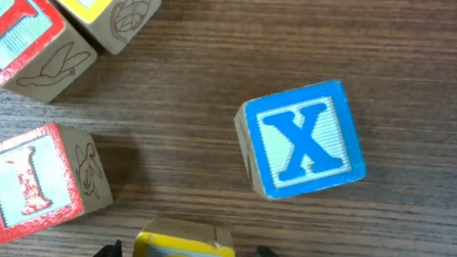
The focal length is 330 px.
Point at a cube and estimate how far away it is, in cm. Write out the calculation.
Location: (39, 171)
Endpoints: (25, 134), (56, 223)
Span in pixels = √((56 - 25)² + (223 - 134)²) = 94 px
True span ≈ 2.9 cm
Depth = focal length · true span / span in pixels = 330 · 2.9 / 94 = 10.2 cm
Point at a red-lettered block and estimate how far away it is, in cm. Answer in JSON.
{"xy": [23, 42], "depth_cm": 10.3}
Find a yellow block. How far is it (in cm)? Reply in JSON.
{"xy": [184, 254], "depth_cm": 9.8}
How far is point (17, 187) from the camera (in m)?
0.102
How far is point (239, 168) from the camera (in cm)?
12.8
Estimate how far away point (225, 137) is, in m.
0.129
